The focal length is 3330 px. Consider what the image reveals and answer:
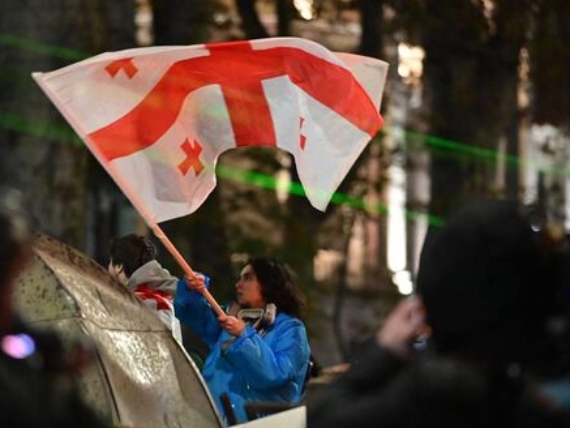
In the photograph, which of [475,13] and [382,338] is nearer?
[382,338]

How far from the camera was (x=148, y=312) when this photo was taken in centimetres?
1251

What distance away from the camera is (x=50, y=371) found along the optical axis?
22.2 ft

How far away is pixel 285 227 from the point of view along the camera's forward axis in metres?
34.8

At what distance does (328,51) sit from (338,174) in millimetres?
552

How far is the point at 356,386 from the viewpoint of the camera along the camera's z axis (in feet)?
24.2

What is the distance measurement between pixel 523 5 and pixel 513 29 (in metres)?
0.56

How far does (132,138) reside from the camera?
1373 cm

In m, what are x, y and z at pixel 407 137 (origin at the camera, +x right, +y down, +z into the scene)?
(1.43, -0.89, 38.93)

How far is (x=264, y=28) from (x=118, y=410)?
2224 centimetres

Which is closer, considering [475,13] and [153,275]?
[153,275]

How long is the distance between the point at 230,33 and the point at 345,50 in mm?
2656

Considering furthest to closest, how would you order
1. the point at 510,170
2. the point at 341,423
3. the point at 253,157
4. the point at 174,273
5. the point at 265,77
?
the point at 510,170 > the point at 253,157 > the point at 174,273 > the point at 265,77 > the point at 341,423

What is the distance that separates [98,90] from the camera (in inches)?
533

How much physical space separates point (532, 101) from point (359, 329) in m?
5.63

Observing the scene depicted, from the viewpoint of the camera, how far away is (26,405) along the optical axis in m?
6.40

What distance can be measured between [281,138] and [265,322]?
2.77ft

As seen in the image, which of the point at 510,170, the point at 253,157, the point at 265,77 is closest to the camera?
the point at 265,77

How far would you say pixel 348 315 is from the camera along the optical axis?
59.7 meters

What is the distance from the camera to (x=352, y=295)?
5774 cm

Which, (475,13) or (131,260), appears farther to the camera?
(475,13)

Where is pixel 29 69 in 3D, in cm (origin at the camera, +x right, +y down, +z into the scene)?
(-221, -125, 2874)

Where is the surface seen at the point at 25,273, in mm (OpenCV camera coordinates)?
(-904, 207, 11583)
